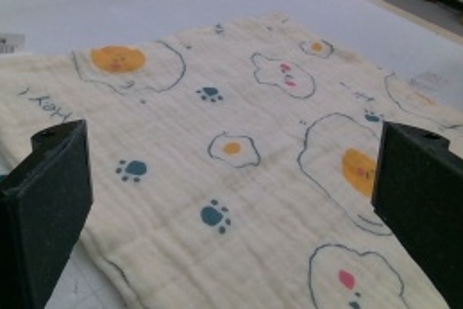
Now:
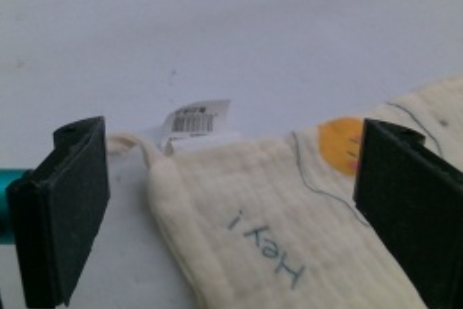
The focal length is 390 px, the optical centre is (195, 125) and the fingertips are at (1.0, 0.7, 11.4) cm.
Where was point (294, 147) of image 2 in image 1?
[72, 59]
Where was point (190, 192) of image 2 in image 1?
out of view
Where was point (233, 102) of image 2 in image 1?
[27, 36]
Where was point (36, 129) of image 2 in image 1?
out of view
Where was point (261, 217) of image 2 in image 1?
[44, 91]
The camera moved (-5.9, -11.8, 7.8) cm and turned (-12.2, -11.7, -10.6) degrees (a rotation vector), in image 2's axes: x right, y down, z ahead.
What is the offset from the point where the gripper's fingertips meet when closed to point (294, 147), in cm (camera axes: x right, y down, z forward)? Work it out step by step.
Same point in image 1: (72, 59)
Lens distortion: small
Without the rotation = (72, 59) rotated by (12.2, 11.7, 10.6) degrees = (172, -42)
Parallax in y = -42 − 147 = -189 px
Pixels from centre = -42 − 125 = -167 px
Depth = (focal length × move down − pixels from centre × move ahead) / parallax = (390 × (-11.8) − (-167) × 7.8) / (-189) = (-4602 − (-1302.6)) / (-189) = -3299.4 / (-189) = 17.5 cm
Right of the camera = (x − centre x) × depth / focal length = (294 − 195) × 17.5 / 390 = 4.4 cm
Down from the camera = (y − centre y) × depth / focal length = (147 − 125) × 17.5 / 390 = 1.0 cm
Offset = (right, down, depth) − fingertips = (4.4, 1.0, 17.5) − (1.0, 0.7, 11.4) = (3.4, 0.3, 6.1) cm
Between the fingers? no
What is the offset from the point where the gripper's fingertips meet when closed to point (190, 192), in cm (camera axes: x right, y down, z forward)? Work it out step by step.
Same point in image 1: out of view, so can't triangulate
Depth by eye ≈ 15.6 cm
Right of the camera = (x − centre x) × depth / focal length = (190 − 195) × 15.6 / 390 = -0.2 cm
Down from the camera = (y − centre y) × depth / focal length = (192 − 125) × 15.6 / 390 = 2.7 cm
Offset = (right, down, depth) − fingertips = (-0.2, 2.7, 15.6) − (1.0, 0.7, 11.4) = (-1.2, 2.0, 4.2) cm
Between the fingers? no
